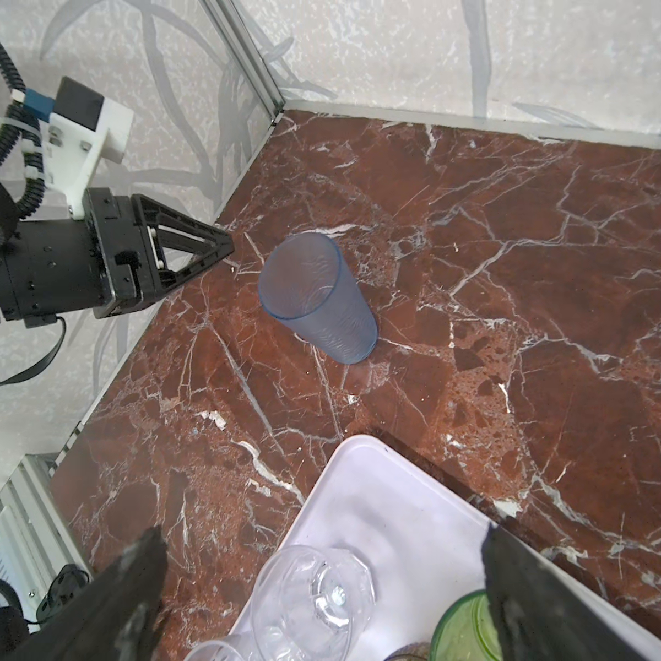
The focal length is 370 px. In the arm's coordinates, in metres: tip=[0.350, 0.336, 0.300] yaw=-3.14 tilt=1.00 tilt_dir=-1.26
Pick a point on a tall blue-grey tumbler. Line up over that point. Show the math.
Tall blue-grey tumbler: at (335, 313)
Where the gripper would land: (458, 538)
Gap right in the image ≈ -0.063 m
Gap up in the image ≈ 0.162 m
Image right, in the arm's axes = (cos(yaw), sin(yaw)) = (cos(-3.14), sin(-3.14)) = (-1.000, -0.002)
Image up, in the arm's axes = (-sin(yaw), cos(yaw)) = (0.002, -1.000)
Move = gap right * image right + gap up * image up = -0.063 * (-1.000, -0.002) + 0.162 * (0.002, -1.000) = (0.063, -0.162) m
Target = tip + move = (0.350, 0.336) + (0.063, -0.162) = (0.413, 0.174) m
Length of the move = sqrt(0.063^2 + (-0.162)^2) = 0.174 m
Lined up before moving (within 0.02 m)? 0.174 >= 0.02, so no
